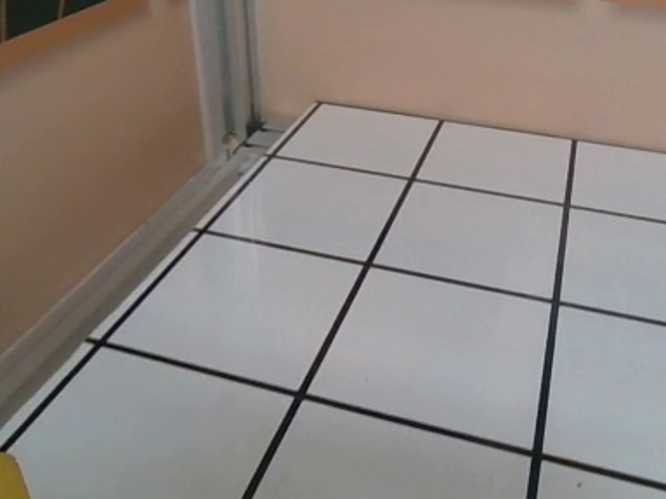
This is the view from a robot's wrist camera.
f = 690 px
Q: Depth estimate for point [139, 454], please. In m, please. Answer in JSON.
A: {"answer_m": 0.270}
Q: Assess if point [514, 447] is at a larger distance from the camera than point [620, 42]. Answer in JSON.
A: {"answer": false}
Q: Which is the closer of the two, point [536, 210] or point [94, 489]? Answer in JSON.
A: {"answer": "point [94, 489]"}
